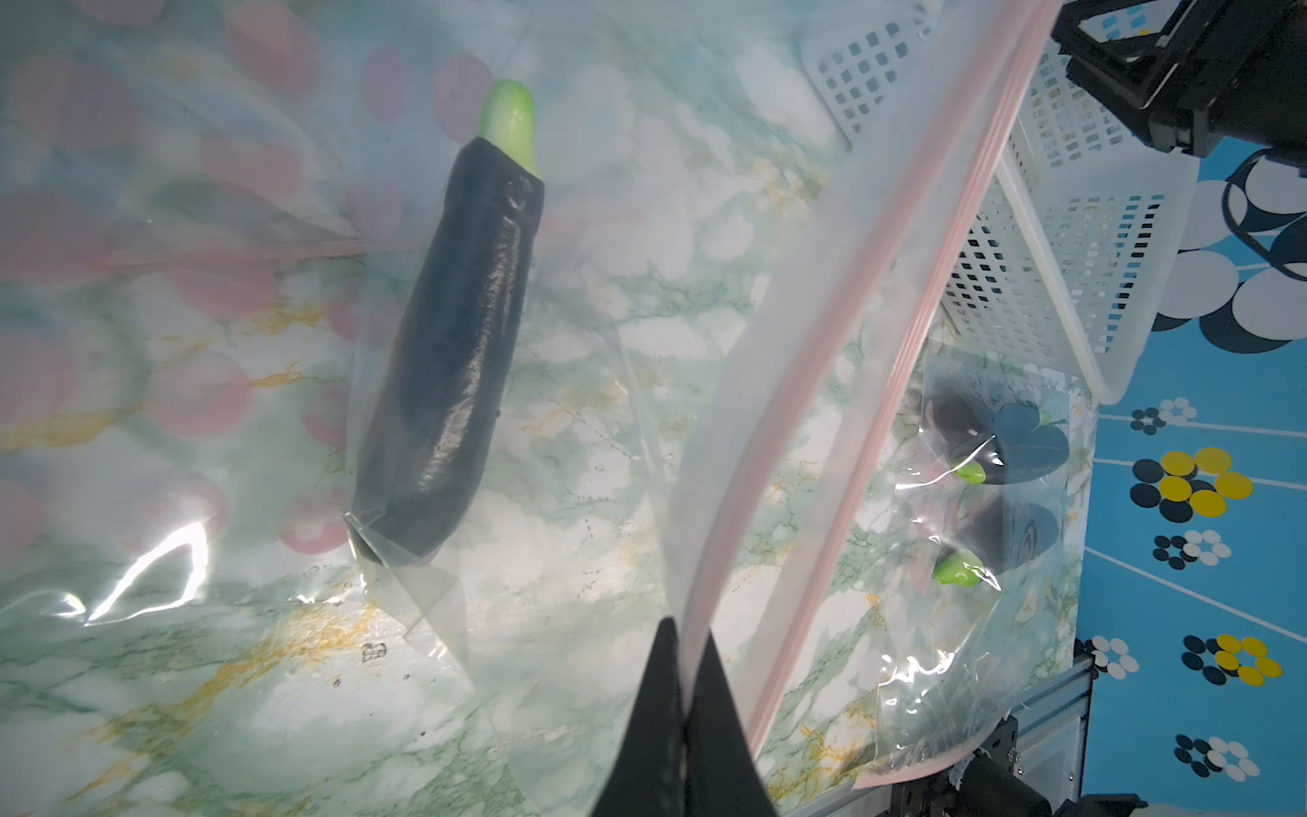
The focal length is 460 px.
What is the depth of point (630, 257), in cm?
24.8
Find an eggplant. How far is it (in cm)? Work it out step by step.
Position in the image: (424, 449)
Edge pixels: (406, 308), (515, 343)
Size in the image = sqrt((515 - 406)**2 + (343 - 308)**2) = 114 px
Actual size ~ 3.9 cm
Distance from the camera = focal length * actual size / size in the image = 460 * 3.9 / 114 = 15.7 cm
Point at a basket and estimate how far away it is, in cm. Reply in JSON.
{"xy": [1055, 287], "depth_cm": 26.9}
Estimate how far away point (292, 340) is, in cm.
17.9
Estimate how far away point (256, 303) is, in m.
0.173
